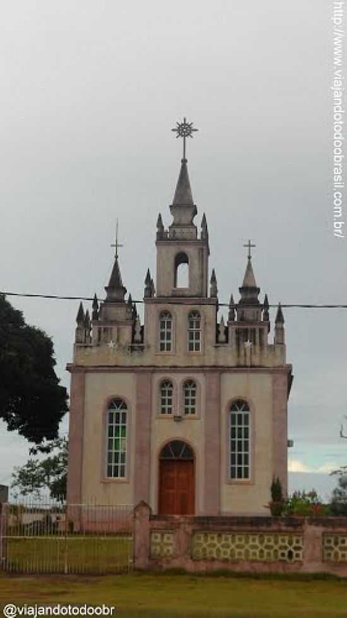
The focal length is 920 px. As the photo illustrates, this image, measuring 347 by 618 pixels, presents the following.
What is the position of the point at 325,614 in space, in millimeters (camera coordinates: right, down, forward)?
(2688, 5409, 16359)

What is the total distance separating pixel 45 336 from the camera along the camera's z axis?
45.5 meters

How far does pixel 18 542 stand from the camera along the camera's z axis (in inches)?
952

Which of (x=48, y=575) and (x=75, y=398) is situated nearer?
(x=48, y=575)

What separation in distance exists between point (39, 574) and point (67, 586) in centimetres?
224

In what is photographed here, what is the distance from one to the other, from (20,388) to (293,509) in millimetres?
17567

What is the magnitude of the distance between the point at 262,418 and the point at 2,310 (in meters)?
14.3

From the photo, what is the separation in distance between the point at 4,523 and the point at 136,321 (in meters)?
17.0

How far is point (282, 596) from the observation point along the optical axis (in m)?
18.6

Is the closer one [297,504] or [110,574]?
[110,574]

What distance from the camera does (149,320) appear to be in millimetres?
38344

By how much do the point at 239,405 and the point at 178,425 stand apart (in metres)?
2.58

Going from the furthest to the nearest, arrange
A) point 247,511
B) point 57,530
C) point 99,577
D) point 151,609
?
point 247,511 → point 57,530 → point 99,577 → point 151,609

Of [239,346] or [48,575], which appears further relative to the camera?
[239,346]

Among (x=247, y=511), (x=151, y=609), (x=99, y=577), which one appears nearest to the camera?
(x=151, y=609)

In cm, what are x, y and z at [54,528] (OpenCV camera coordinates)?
(-327, 603, 2542)

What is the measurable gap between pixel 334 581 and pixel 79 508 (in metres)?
16.9

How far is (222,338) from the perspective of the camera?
125 feet

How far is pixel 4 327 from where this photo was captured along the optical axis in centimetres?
4328

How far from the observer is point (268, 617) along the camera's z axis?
1573 centimetres

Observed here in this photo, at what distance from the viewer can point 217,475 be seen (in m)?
36.5

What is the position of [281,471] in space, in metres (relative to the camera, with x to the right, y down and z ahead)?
(4.23, 6.37, 36.31)

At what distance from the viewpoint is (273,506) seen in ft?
108
